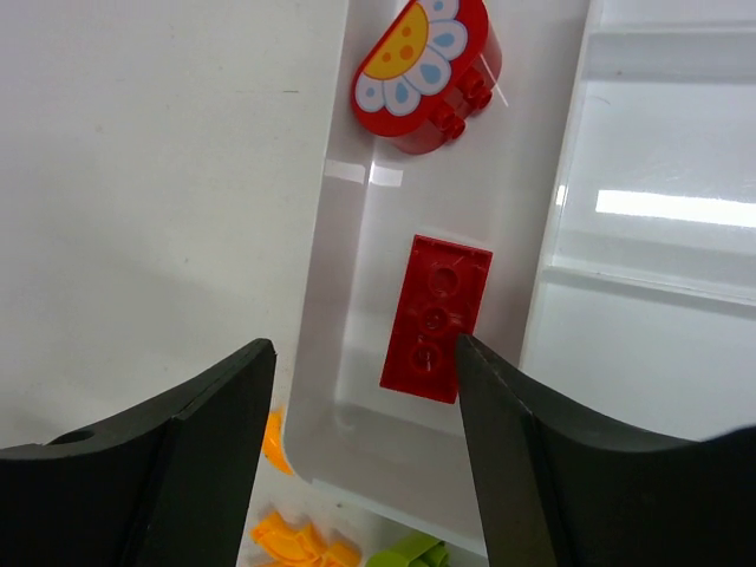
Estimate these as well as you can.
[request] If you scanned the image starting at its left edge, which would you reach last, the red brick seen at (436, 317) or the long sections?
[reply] The long sections
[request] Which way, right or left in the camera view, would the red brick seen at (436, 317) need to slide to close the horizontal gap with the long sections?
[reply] Right
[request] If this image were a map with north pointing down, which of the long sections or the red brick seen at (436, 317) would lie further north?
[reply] The red brick
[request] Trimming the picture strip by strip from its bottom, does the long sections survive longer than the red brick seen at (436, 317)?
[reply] Yes
